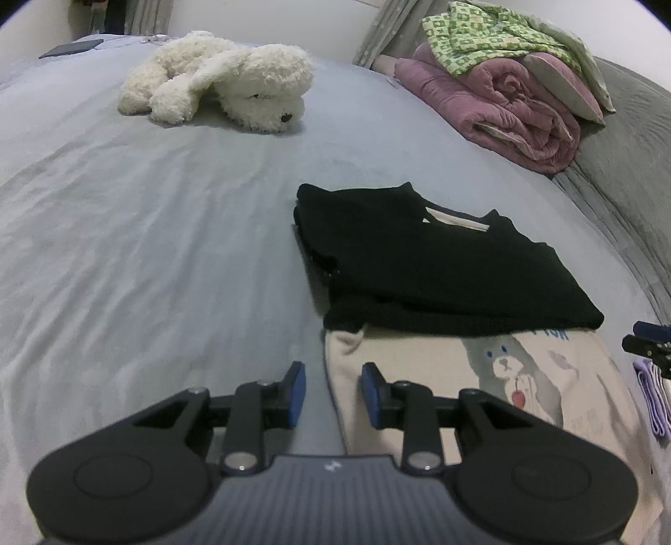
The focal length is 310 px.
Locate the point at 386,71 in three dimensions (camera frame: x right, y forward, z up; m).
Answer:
(0.345, 1.601, 1.423)

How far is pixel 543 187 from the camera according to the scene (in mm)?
721

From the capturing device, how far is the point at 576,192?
2.577ft

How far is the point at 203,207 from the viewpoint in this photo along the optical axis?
0.748ft

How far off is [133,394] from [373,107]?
2.302 feet

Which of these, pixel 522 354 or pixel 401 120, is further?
pixel 401 120

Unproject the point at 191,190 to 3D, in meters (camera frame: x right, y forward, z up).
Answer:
(-0.120, 0.237, 0.089)

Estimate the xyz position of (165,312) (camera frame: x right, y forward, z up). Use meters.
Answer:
(-0.096, 0.162, -0.010)

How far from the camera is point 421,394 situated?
0.330 feet

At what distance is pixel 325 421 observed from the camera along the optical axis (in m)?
0.154

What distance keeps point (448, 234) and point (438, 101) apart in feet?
2.566

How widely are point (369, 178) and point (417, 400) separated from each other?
30.8 cm

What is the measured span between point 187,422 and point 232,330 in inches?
3.82

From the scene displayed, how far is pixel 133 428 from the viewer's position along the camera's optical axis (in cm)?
6.7

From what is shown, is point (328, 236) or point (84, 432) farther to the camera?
point (328, 236)

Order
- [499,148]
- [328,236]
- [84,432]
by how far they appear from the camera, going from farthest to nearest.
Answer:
[499,148], [328,236], [84,432]

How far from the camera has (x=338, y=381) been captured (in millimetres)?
169

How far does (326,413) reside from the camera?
15.7cm

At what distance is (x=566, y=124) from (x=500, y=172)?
48.5cm

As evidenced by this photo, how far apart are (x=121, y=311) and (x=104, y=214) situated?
9.8 cm

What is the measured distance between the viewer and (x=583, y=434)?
195mm

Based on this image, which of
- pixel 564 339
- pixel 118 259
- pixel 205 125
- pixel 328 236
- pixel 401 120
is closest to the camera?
pixel 118 259

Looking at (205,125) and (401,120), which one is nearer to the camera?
(205,125)
